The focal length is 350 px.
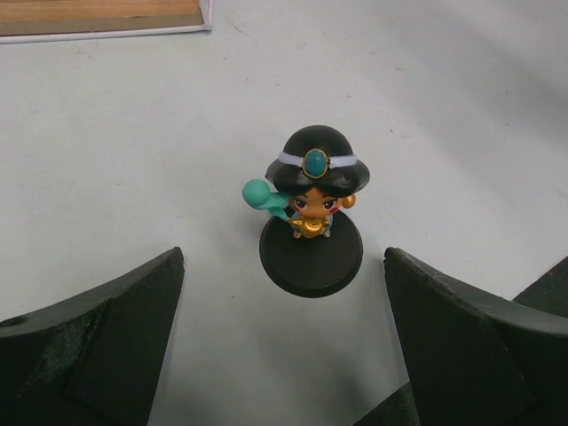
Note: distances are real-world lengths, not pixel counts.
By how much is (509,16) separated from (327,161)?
22.1 centimetres

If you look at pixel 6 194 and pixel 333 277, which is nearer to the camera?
pixel 333 277

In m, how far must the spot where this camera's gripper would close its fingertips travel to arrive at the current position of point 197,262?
0.04

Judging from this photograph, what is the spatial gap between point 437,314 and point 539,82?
18.9 cm

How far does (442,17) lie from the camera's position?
0.769 feet

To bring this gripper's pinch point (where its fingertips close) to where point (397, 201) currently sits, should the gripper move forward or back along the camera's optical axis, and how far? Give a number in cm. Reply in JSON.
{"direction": "forward", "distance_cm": 2.1}

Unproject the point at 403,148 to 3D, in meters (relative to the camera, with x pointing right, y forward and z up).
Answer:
(0.062, 0.185, 0.036)

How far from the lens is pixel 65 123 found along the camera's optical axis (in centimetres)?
19.2

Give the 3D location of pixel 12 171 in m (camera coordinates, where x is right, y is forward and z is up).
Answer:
(-0.142, 0.178, 0.023)

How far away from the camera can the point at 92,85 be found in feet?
0.67

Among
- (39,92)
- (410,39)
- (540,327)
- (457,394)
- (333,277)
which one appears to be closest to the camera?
(540,327)

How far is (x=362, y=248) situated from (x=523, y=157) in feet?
0.34

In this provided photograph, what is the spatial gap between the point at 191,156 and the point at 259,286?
0.08 metres

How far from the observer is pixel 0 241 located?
16.0 cm

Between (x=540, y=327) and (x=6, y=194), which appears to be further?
(x=6, y=194)

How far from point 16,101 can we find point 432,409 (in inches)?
10.04

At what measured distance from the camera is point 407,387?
0.441ft

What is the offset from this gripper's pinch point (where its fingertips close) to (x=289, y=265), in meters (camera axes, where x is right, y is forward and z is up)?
(0.003, 0.002, -0.004)

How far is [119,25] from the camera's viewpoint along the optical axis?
0.22 metres

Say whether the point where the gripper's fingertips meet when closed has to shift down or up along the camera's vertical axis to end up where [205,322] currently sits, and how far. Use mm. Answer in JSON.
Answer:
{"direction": "down", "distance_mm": 27}

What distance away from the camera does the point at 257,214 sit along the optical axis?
6.57 inches

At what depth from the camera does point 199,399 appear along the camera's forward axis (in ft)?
0.43

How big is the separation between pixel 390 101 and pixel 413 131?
24 millimetres

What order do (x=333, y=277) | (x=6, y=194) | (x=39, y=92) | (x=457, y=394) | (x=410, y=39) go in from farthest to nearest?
1. (x=410, y=39)
2. (x=39, y=92)
3. (x=6, y=194)
4. (x=333, y=277)
5. (x=457, y=394)

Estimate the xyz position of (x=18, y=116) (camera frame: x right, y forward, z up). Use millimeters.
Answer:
(-152, 194, 56)

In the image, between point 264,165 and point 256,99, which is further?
point 256,99

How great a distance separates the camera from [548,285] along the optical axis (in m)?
0.15
